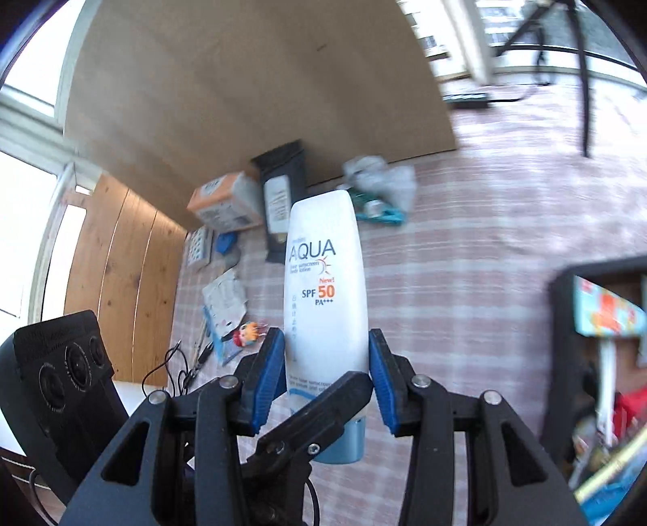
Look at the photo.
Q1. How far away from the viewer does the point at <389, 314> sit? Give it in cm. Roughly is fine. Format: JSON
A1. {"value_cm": 22}

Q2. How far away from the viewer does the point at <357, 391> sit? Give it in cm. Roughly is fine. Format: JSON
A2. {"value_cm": 9}

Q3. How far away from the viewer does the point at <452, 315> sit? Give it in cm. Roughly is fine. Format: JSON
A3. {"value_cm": 18}

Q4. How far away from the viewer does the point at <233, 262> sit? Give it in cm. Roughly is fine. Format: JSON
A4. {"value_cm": 37}

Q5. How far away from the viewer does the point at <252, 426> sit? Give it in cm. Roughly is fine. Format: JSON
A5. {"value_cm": 6}

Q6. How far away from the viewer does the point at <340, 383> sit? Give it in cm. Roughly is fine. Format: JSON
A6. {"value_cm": 9}

